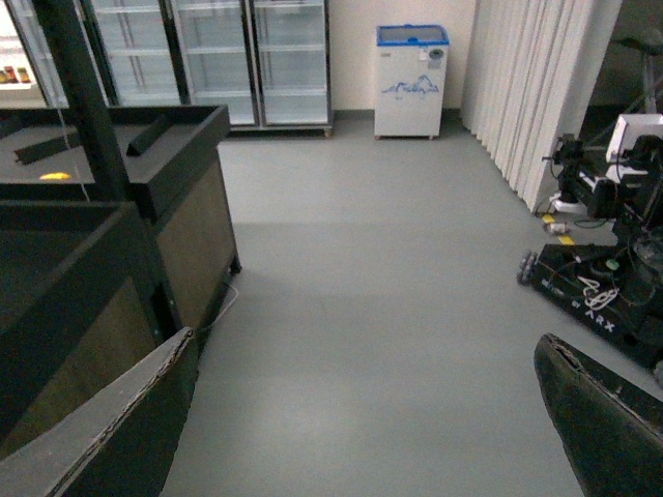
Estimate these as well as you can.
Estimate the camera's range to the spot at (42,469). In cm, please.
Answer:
The camera is 6 cm from the spot at (42,469).
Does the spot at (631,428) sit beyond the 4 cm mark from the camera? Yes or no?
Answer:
yes
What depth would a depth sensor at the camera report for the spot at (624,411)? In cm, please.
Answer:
It's roughly 7 cm from the lens.
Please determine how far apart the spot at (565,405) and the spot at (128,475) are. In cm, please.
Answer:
Close to 9 cm.
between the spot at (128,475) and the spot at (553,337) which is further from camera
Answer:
The spot at (553,337), I'd say.
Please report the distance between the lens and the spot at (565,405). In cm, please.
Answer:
Maybe 9 cm.
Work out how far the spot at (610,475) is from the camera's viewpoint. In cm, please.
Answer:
8 cm or so.
